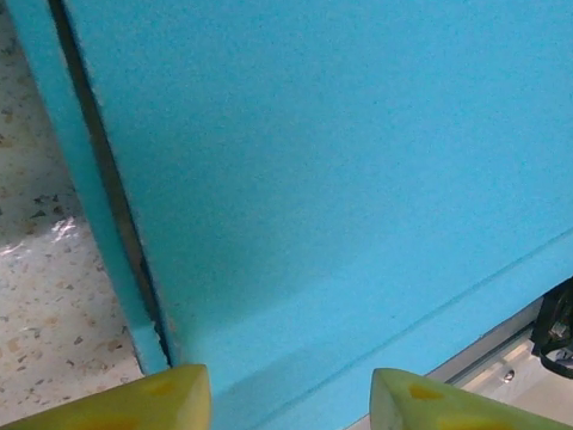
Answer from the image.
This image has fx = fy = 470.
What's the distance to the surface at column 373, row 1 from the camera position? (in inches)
3.8in
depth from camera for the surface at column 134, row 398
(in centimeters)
7.4cm
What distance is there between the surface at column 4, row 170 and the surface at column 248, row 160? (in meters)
0.056m
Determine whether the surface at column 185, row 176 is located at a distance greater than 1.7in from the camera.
yep
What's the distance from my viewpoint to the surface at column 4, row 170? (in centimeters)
10.2cm
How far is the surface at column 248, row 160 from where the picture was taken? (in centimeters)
9.2cm
